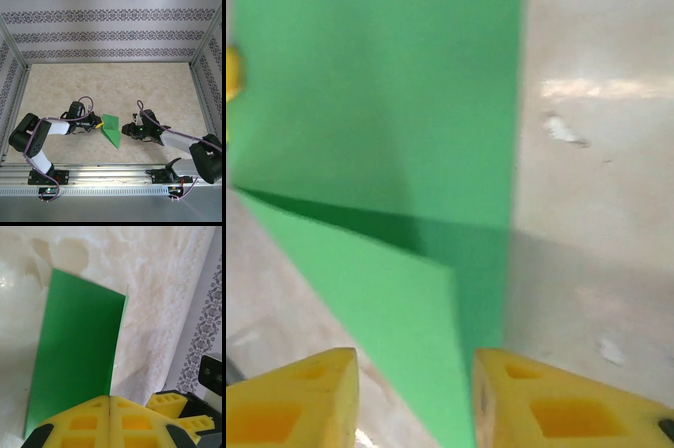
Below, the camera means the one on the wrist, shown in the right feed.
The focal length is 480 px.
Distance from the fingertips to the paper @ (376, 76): 9.8 cm.
